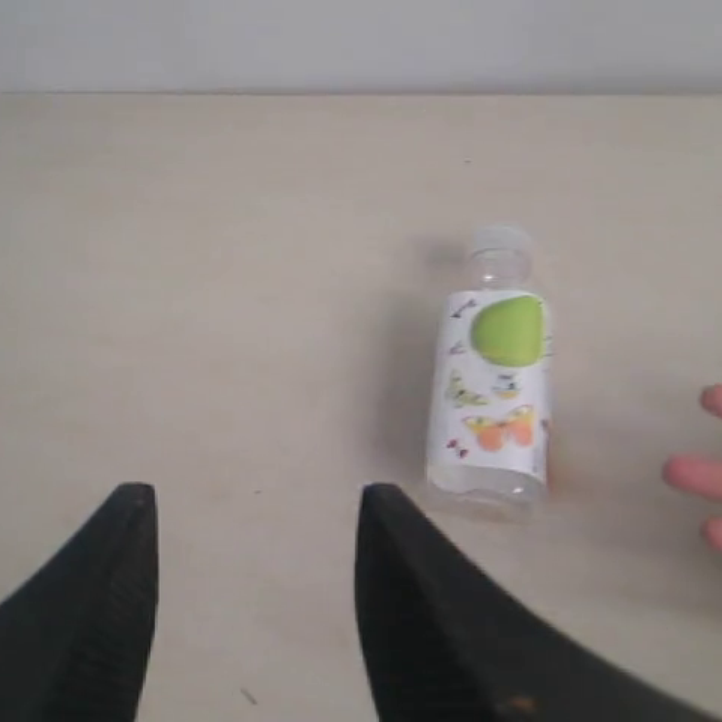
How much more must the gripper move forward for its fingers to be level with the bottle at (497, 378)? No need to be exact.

28 centimeters

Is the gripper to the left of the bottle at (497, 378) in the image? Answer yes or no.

yes

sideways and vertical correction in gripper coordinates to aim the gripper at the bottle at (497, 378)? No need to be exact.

right by 14 centimeters, then down by 9 centimeters

